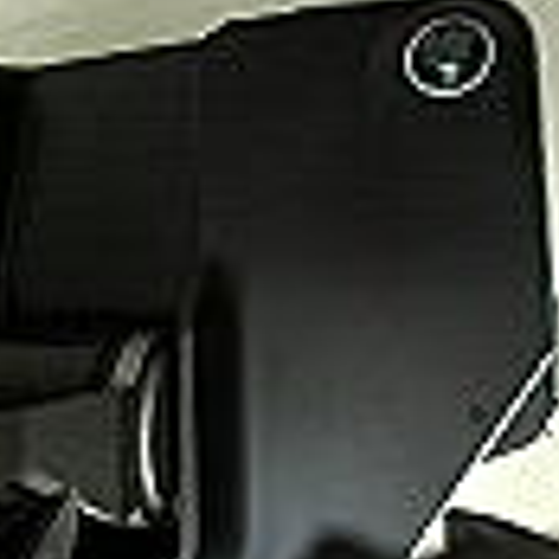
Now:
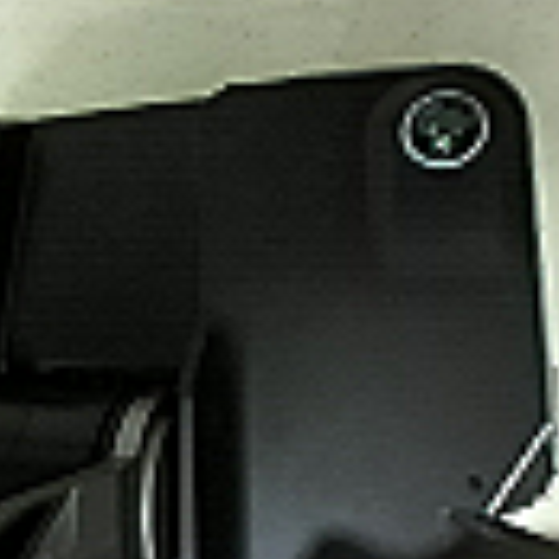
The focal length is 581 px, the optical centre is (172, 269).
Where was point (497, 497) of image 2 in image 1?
[498, 430]
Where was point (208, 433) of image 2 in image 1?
[208, 370]
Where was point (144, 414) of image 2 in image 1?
[144, 345]
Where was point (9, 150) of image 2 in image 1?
[4, 96]
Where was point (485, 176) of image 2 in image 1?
[489, 101]
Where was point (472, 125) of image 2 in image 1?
[478, 51]
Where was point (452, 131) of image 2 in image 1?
[457, 59]
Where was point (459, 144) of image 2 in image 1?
[464, 71]
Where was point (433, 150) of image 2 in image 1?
[436, 80]
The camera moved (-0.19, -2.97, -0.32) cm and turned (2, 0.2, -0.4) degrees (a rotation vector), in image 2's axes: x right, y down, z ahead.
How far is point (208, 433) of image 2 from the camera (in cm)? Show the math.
In image 1: (208, 370)
Lens distortion: small
With the camera's turn undone = (208, 370) rotated by (-2, -0.2, 0.4) degrees = (205, 391)
Disparity in y = 391 - 433 = -42 px
Pixels from centre = 391 - 269 = 122 px
Depth = (focal length × move down - pixels from centre × move ahead) / disparity = (581 × (-2.97) - 122 × (-0.32)) / (-42) = (-1725.57 - (-39.04)) / (-42) = -1686.53 / (-42) = 40.2 cm
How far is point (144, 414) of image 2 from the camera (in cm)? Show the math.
In image 1: (144, 345)
Lens distortion: small
With the camera's turn undone = (144, 345) rotated by (-2, -0.2, 0.4) degrees = (141, 366)
Disparity in y = 366 - 414 = -48 px
Pixels from centre = 366 - 269 = 97 px
Depth = (focal length × move down - pixels from centre × move ahead) / disparity = (581 × (-2.97) - 97 × (-0.32)) / (-48) = (-1725.57 - (-31.04)) / (-48) = -1694.53 / (-48) = 35.3 cm
